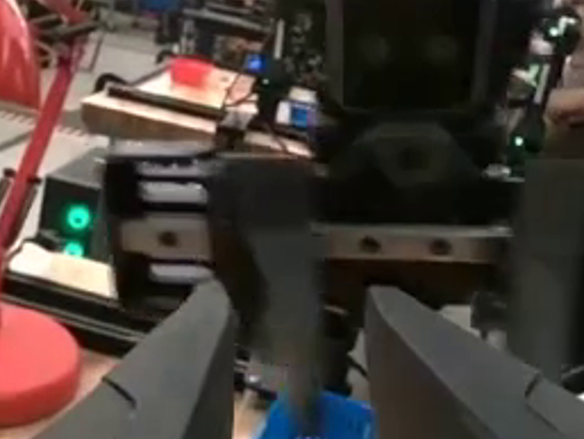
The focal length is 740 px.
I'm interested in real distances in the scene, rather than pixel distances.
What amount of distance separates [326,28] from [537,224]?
0.08m

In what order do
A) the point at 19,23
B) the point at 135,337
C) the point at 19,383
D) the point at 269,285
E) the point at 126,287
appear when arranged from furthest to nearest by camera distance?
1. the point at 135,337
2. the point at 19,383
3. the point at 19,23
4. the point at 126,287
5. the point at 269,285

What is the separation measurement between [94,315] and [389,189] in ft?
1.77

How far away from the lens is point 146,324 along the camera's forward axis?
701mm

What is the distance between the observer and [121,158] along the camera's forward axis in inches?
9.14

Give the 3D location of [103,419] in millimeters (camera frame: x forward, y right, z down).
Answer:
(65, -17, 18)

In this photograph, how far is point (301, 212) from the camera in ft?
0.65

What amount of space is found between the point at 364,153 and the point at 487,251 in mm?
45

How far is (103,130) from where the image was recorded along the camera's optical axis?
166.9cm

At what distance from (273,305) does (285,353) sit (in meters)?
0.01

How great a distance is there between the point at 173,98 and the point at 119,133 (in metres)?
0.25

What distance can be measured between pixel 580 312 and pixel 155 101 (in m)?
1.73

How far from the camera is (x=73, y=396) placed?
1.939ft

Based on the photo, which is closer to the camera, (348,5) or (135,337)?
(348,5)

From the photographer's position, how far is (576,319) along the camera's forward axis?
0.18 metres

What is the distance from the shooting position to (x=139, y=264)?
23.9cm

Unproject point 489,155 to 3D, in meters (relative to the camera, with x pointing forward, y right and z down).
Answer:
(0.221, 0.058, -0.019)

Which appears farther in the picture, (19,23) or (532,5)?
(19,23)

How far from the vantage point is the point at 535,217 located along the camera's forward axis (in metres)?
0.19

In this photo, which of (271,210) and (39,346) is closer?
(271,210)

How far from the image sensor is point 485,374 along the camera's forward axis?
77mm

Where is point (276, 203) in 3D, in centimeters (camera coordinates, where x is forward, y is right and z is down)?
(19.8, -0.5, -0.4)

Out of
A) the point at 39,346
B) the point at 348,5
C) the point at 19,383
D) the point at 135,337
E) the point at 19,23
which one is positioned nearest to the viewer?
the point at 348,5
